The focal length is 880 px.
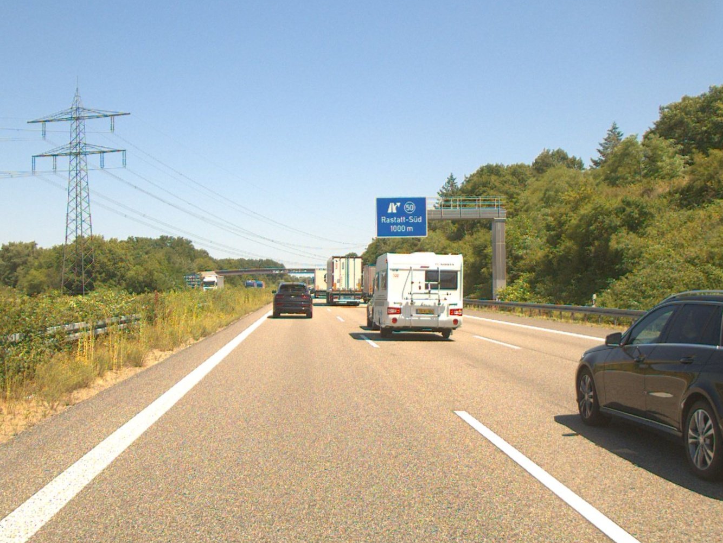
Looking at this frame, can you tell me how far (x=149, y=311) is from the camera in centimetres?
2379

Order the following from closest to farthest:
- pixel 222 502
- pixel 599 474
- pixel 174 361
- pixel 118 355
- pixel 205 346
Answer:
pixel 222 502
pixel 599 474
pixel 118 355
pixel 174 361
pixel 205 346

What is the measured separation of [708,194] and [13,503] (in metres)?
51.0

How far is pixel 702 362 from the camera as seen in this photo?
24.6ft

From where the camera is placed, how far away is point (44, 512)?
576 centimetres

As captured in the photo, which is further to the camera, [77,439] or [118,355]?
[118,355]

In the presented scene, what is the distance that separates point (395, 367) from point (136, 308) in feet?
30.1

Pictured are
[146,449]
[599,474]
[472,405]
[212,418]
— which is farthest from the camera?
[472,405]

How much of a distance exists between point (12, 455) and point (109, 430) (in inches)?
60.4

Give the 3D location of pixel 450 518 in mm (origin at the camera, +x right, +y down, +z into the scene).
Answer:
(588, 1563, 5839)

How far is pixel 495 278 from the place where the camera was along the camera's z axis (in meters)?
69.8

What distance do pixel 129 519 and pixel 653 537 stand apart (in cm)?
330

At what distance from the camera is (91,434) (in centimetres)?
886

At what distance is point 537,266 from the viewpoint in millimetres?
66619

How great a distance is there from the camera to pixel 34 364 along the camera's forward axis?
41.0 ft

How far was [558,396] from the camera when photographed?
1259 centimetres

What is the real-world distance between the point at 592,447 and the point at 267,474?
11.0ft

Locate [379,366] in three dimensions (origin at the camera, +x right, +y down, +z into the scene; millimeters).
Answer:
(340, 1749, 16904)

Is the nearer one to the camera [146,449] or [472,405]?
[146,449]

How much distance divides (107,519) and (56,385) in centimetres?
675

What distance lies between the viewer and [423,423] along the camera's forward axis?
9.93m

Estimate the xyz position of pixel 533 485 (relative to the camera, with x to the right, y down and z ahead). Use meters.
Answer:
(1.34, 1.59, 6.90)

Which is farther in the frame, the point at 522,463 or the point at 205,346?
the point at 205,346
